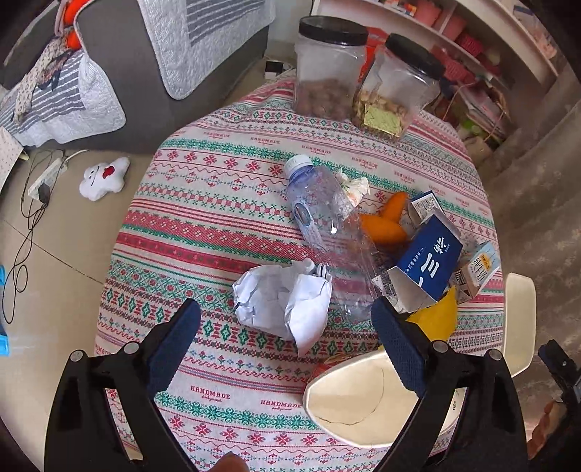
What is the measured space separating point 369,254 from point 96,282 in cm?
59.8

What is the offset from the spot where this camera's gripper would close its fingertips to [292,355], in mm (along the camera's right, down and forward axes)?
(6, 77, 67)

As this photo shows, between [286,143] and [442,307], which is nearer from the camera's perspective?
[442,307]

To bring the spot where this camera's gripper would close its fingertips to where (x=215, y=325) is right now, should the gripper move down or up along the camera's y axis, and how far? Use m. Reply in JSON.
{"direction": "down", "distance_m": 0.048}

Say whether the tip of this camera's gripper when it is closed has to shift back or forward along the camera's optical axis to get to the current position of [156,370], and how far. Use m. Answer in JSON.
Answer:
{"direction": "back", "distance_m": 0.069}

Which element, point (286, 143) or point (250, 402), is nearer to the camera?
point (250, 402)

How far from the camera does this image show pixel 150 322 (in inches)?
7.36

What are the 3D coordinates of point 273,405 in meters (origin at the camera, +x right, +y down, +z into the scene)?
(-0.012, 0.163, 0.177)

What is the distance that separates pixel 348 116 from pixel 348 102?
2.8 centimetres

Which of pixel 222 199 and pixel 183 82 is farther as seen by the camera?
pixel 183 82

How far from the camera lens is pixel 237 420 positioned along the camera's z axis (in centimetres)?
16.7

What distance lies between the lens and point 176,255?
215 mm

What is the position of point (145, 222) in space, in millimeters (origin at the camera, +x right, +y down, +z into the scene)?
(-161, -21, 220)

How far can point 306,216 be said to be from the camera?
22.8 centimetres

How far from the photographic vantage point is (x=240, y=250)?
22.6 cm

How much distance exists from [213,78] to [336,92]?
39.5 centimetres

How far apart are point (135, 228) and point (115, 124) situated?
40.2 centimetres

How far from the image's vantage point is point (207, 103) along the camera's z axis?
0.500 m

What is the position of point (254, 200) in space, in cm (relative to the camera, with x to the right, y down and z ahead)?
(-3.5, -4.5, 24.8)

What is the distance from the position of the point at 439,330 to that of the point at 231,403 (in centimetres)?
24.0

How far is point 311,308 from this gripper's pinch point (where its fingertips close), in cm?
3.5

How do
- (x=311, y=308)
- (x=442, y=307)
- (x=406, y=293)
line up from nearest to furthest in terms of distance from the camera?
(x=311, y=308), (x=406, y=293), (x=442, y=307)

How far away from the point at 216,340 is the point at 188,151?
23.4 cm

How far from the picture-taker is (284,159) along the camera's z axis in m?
0.272

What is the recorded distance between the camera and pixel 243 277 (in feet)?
0.593

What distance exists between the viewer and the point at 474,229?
0.288m

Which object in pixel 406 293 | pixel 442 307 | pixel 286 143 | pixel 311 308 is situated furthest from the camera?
pixel 286 143
